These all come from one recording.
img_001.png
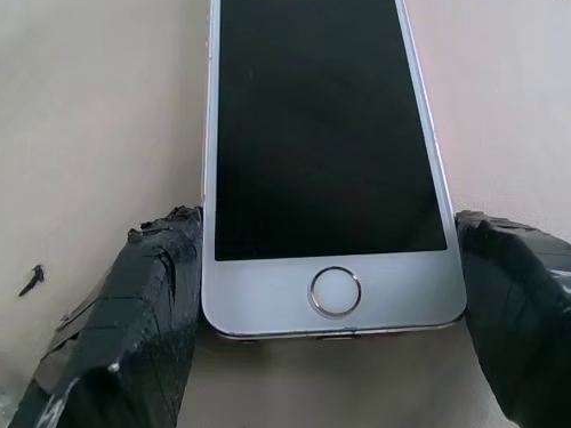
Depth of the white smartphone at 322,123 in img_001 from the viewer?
Measured from the camera, the white smartphone at 322,123 in img_001 is 10.6 centimeters away.
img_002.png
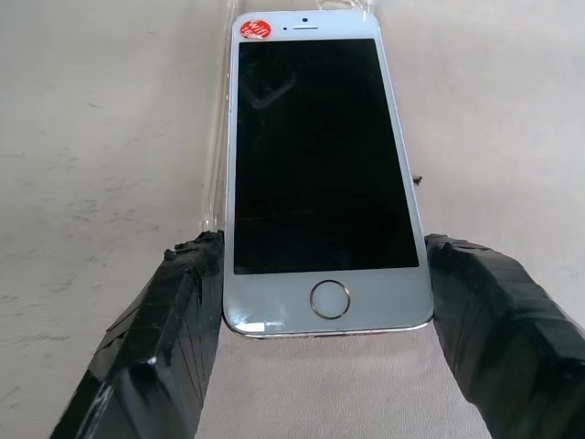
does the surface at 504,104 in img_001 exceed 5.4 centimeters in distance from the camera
yes
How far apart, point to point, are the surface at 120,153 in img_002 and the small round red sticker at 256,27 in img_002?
The vector from the surface at 120,153 in img_002 to the small round red sticker at 256,27 in img_002 has a length of 6.8 centimeters.
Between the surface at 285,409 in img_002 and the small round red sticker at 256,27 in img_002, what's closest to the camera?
From the camera's viewpoint, the closer of the surface at 285,409 in img_002 and the small round red sticker at 256,27 in img_002 is the surface at 285,409 in img_002.
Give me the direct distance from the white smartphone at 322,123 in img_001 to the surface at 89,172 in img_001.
In the real scene, the white smartphone at 322,123 in img_001 and the surface at 89,172 in img_001 are separated by 5.7 centimeters, point to point.
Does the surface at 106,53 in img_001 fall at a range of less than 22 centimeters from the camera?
yes
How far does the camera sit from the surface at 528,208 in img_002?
The z-distance from the camera to the surface at 528,208 in img_002 is 13.3 centimeters.
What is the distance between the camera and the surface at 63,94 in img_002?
From the lens, the surface at 63,94 in img_002 is about 13.1 centimeters away.
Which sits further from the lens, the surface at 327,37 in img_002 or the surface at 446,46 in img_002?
From the camera's viewpoint, the farther of the surface at 446,46 in img_002 and the surface at 327,37 in img_002 is the surface at 446,46 in img_002.
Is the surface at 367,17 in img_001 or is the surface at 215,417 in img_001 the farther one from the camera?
Given the surface at 367,17 in img_001 and the surface at 215,417 in img_001, the farther one from the lens is the surface at 367,17 in img_001.
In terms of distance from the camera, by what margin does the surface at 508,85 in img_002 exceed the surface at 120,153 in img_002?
The depth gap between the surface at 120,153 in img_002 and the farther surface at 508,85 in img_002 is 2.6 centimeters.
